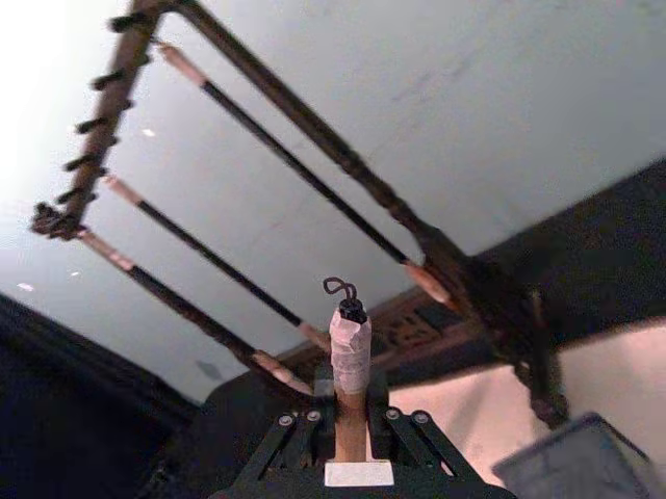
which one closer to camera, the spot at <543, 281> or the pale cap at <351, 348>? The pale cap at <351, 348> is nearer the lens.
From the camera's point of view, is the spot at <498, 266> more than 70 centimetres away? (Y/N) N
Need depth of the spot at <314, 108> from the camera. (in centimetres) 40.5 centimetres or so.
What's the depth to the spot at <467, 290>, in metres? Roughly 0.254 metres from the viewpoint.
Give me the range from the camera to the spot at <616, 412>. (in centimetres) 23.6 centimetres.
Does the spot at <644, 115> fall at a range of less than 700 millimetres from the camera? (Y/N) Y
